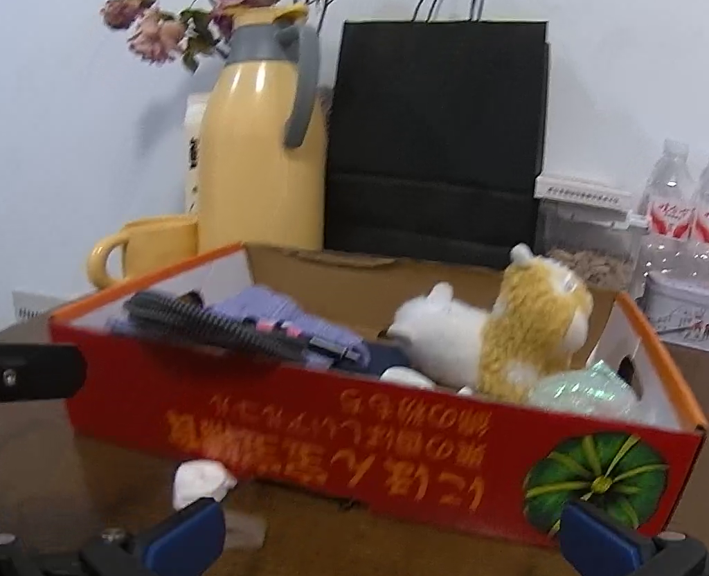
depth of the black ribbed brush at (214, 325)
Report lengths in meters. 0.195
Which is farther away in this picture, the surface at (147, 14) or the red cardboard box at (394, 443)? surface at (147, 14)
Which is the more faraway one, the surface at (277, 189) or the small white cap at (200, 481)? surface at (277, 189)
What depth does the camera see the surface at (154, 309) at? Report lengths in meters. 0.208
Estimate the distance from the camera to the surface at (653, 21). Report lengths in meters. 0.521
depth of the surface at (144, 184)
Report lengths in meters. 0.901
Quick check: how far is the black ribbed brush at (214, 325) from the small white cap at (200, 481)? Report lengths in meters. 0.081
